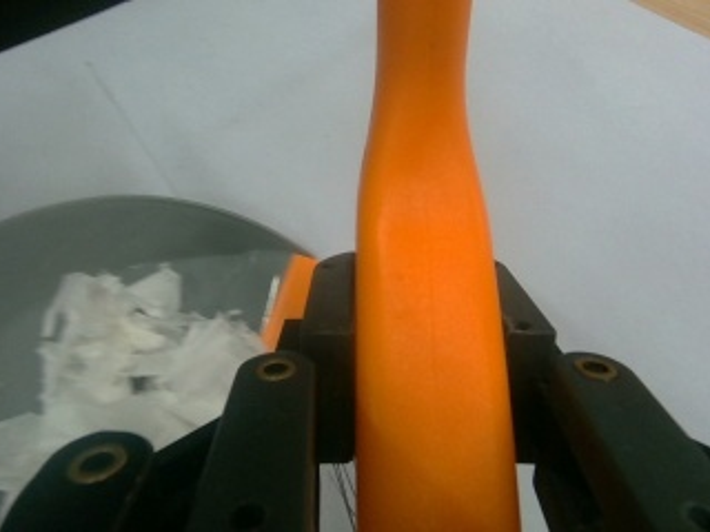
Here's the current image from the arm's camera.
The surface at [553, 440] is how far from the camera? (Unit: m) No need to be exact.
Looks like 0.07 meters.

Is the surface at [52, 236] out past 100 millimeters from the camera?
yep

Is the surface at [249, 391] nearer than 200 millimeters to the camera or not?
yep

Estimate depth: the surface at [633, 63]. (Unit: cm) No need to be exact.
Its depth is about 26 centimeters.

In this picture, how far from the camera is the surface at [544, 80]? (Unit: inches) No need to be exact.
Around 10 inches.

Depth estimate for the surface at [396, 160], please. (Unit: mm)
88 millimeters, roughly.

